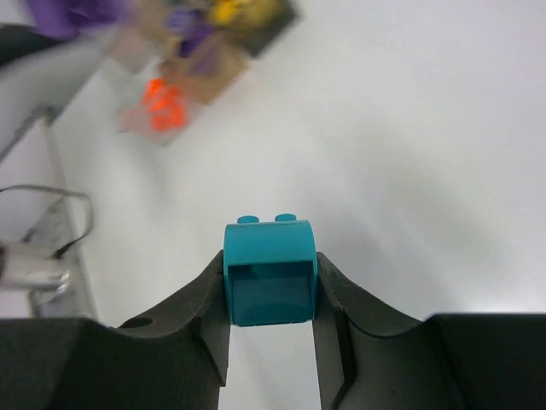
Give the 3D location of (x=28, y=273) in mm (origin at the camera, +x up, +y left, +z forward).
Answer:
(-85, 319, 426)

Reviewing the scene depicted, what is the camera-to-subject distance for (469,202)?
257 mm

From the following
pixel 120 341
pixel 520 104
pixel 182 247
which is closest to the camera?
pixel 120 341

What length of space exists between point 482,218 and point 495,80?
0.11 meters

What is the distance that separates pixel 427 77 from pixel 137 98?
37.6cm

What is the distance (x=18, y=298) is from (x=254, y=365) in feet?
1.44

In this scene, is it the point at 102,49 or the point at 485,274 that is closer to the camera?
the point at 485,274

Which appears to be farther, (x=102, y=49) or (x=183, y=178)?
(x=102, y=49)

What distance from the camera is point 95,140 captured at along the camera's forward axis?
0.52 m

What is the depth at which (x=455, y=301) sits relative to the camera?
0.810 feet

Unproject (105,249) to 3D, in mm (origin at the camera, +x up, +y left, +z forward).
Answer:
(-58, 234, 454)

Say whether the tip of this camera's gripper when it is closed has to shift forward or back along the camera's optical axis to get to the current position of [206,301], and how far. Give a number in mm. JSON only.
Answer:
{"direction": "back", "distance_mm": 60}

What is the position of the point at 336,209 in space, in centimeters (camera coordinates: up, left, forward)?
(-0.2, -5.4, 30.7)

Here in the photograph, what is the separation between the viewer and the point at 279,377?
0.30m

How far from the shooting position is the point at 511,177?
0.810 feet

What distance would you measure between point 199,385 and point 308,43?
365 millimetres

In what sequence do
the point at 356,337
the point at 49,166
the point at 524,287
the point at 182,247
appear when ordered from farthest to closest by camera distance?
1. the point at 49,166
2. the point at 182,247
3. the point at 524,287
4. the point at 356,337

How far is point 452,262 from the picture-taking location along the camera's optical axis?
0.25 m

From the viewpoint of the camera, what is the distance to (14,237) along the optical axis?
0.56 m

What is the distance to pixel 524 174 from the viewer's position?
243 millimetres

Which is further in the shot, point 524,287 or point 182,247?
point 182,247

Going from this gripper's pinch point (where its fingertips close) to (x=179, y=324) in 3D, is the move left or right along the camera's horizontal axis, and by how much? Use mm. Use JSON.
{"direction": "left", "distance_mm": 19}

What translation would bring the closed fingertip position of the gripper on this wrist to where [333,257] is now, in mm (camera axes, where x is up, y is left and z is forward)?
(-21, -52, 150)

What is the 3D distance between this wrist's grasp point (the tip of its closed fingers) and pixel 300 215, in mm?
177

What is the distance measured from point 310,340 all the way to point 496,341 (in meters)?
0.28

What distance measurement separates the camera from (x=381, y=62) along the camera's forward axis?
1.039ft

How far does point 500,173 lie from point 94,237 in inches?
19.13
